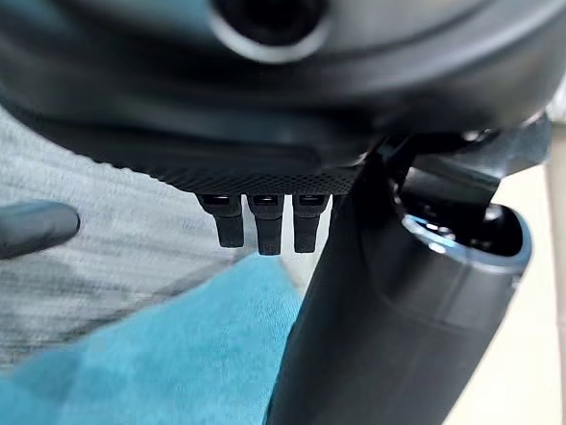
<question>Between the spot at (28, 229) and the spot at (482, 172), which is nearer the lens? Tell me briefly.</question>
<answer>The nearer one is the spot at (482, 172).</answer>
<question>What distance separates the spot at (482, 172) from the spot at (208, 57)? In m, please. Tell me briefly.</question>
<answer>That's roughly 0.05m.</answer>
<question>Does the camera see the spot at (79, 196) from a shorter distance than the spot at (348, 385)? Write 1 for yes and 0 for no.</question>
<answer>0</answer>
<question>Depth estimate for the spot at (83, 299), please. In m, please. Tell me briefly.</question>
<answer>Around 0.49m.</answer>
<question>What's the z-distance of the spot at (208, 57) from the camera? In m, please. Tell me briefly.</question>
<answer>It's 0.05m away.</answer>
